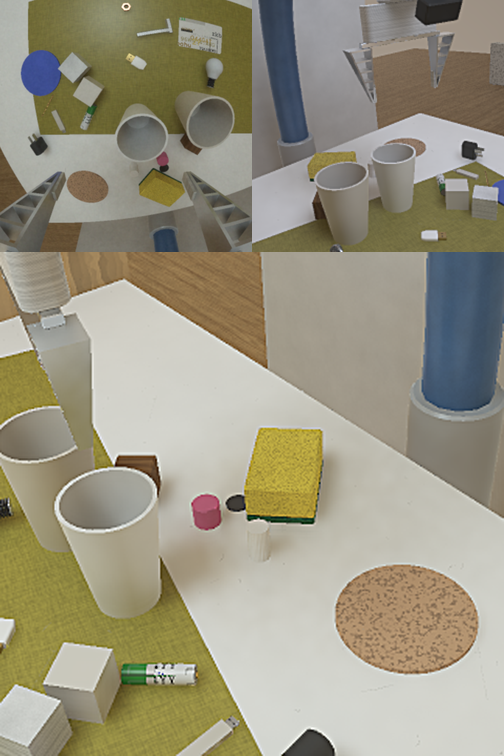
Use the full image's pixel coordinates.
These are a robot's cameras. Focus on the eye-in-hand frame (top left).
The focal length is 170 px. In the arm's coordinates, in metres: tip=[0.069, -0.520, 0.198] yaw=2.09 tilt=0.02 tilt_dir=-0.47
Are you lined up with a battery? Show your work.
Battery: pixel (88, 116)
Spot straight below the gripper: (126, 115)
Error right in the picture ≈ -0.066 m
Error up in the picture ≈ -0.008 m
Picture right, in the arm's axes = (cos(yaw), sin(yaw)) = (cos(2.09), sin(2.09)) = (-0.496, 0.868)
Picture up, in the arm's axes = (-sin(yaw), cos(yaw)) = (-0.868, -0.496)
Move = error right × picture right + error up × picture up = -0.066 × (-0.496, 0.868) + (-0.008) × (-0.868, -0.496) = (0.040, -0.053) m
Goal = tip + move = (0.069, -0.520) + (0.040, -0.053) = (0.109, -0.573) m
Length of the move = √(0.040² + (-0.053)²) = 0.066 m
Lined up (within 0.02 m)? 0.066 ≥ 0.02, so no
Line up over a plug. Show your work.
Plug: pixel (136, 61)
Spot straight below the gripper: (126, 115)
Error right in the picture ≈ 0.018 m
Error up in the picture ≈ 0.085 m
Picture right, in the arm's axes = (cos(yaw), sin(yaw)) = (cos(2.09), sin(2.09)) = (-0.496, 0.868)
Picture up, in the arm's axes = (-sin(yaw), cos(yaw)) = (-0.868, -0.496)
Move = error right × picture right + error up × picture up = 0.018 × (-0.496, 0.868) + 0.085 × (-0.868, -0.496) = (-0.083, -0.027) m
Goal = tip + move = (0.069, -0.520) + (-0.083, -0.027) = (-0.014, -0.547) m
Length of the move = √((-0.083)² + (-0.027)²) = 0.087 m
Lined up before moving (within 0.02 m)? 0.087 ≥ 0.02, so no
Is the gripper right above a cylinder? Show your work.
Cylinder: pixel (163, 159)
Spot straight below the gripper: (126, 115)
Error right in the picture ≈ 0.073 m
Error up in the picture ≈ -0.092 m
Picture right, in the arm's axes = (cos(yaw), sin(yaw)) = (cos(2.09), sin(2.09)) = (-0.496, 0.868)
Picture up, in the arm's axes = (-sin(yaw), cos(yaw)) = (-0.868, -0.496)
Move = error right × picture right + error up × picture up = 0.073 × (-0.496, 0.868) + (-0.092) × (-0.868, -0.496) = (0.044, 0.109) m
Goal = tip + move = (0.069, -0.520) + (0.044, 0.109) = (0.113, -0.411) m
Length of the move = √(0.044² + 0.109²) = 0.118 m
Lined up (within 0.02 m)? 0.118 ≥ 0.02, so no
